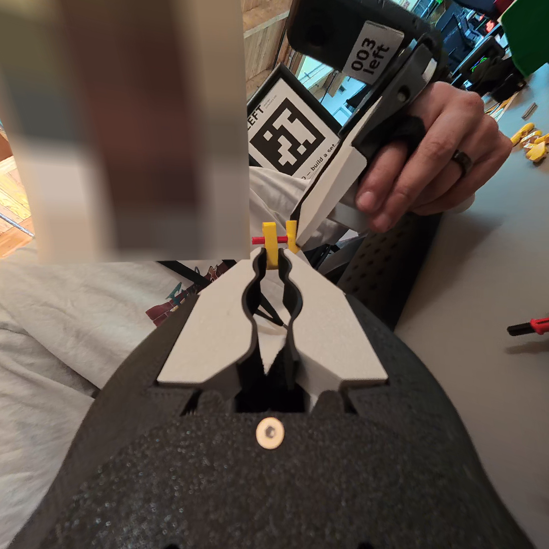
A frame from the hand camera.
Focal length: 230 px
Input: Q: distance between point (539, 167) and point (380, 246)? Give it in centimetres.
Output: The distance separating point (539, 167) and point (380, 246) is roughly 14.3 cm.
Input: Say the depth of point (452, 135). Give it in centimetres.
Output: The estimated depth of point (452, 135) from the camera is 13.4 cm.
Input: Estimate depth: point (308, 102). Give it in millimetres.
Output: Relative to the camera, point (308, 102) sits at a depth of 617 mm.
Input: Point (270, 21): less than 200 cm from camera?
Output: Nope.
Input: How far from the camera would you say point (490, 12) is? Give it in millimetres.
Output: From where the picture was taken, point (490, 12) is about 1912 mm away.
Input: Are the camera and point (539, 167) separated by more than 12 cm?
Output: Yep.
